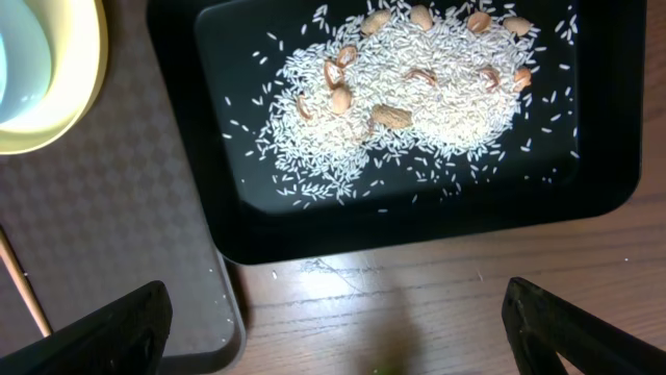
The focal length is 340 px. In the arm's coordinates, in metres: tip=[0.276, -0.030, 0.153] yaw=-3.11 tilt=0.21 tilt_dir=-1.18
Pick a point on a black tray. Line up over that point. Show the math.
Black tray: pixel (206, 31)
Going straight down, the gripper lands at: (347, 181)
Gap right in the picture ≈ -0.100 m
Gap up in the picture ≈ 0.106 m
Picture right, in the arm's axes = (cos(yaw), sin(yaw)) = (cos(-3.11), sin(-3.11)) = (-1.000, -0.032)
Picture up, in the arm's axes = (-sin(yaw), cos(yaw)) = (0.032, -1.000)
Move = gap right × picture right + gap up × picture up = -0.100 × (-1.000, -0.032) + 0.106 × (0.032, -1.000) = (0.103, -0.103) m
New position = tip + move = (0.276, -0.030) + (0.103, -0.103) = (0.379, -0.133) m
Length of the move = √(0.103² + (-0.103)²) = 0.146 m
Lined up before moving (within 0.02 m)? 0.146 ≥ 0.02, so no
